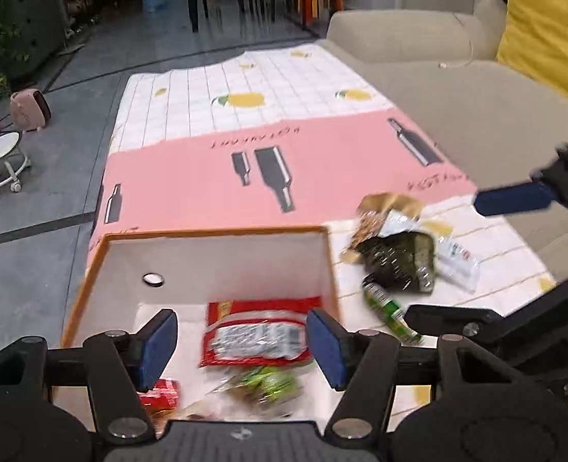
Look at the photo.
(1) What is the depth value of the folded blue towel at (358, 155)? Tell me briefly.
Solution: I can't spot any folded blue towel.
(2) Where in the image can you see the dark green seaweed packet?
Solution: (396, 260)
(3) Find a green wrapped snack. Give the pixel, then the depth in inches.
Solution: (265, 383), 11.8 inches
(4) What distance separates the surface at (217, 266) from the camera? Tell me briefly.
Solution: The surface at (217, 266) lies at roughly 14.6 inches from the camera.
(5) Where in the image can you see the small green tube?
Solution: (388, 307)
